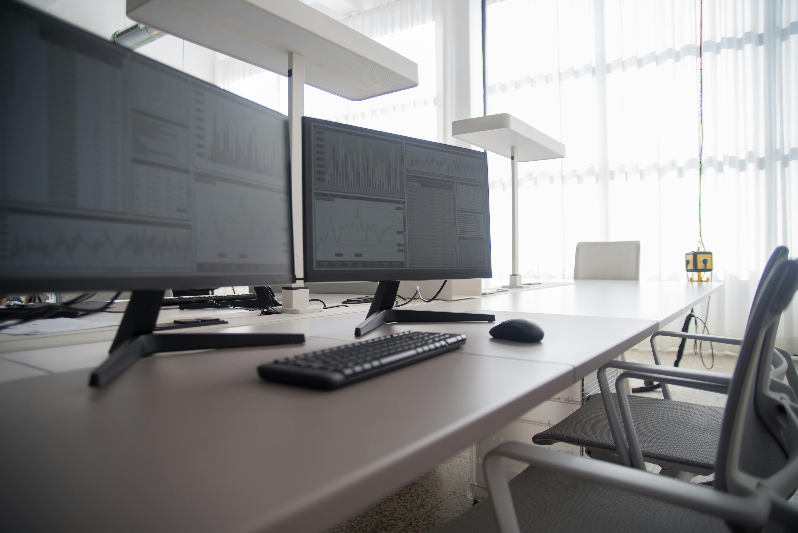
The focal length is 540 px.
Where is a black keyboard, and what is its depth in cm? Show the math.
Position in the image: (358, 360)
Endpoints: (261, 377), (464, 339)
Span in the image = sqrt((464 - 261)**2 + (377 - 339)**2) = 207 px
Real span ~ 30.0 cm
Distance from the camera = focal length * real span / span in the image = 540 * 30.0 / 207 = 78.3 cm
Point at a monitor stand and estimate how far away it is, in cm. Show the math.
Position in the image: (152, 343)
Endpoints: (111, 345), (304, 335)
Span in the image = sqrt((304 - 111)**2 + (345 - 335)**2) = 193 px
Real span ~ 32.4 cm
Distance from the camera = focal length * real span / span in the image = 540 * 32.4 / 193 = 90.7 cm
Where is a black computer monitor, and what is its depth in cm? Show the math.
Position in the image: (392, 211)
Endpoints: (304, 171), (489, 255)
Span in the image = sqrt((489 - 304)**2 + (255 - 171)**2) = 203 px
Real span ~ 44.7 cm
Distance from the camera = focal length * real span / span in the image = 540 * 44.7 / 203 = 118.9 cm
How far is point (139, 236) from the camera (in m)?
0.826
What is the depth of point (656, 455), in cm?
111.3
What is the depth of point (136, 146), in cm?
82.3
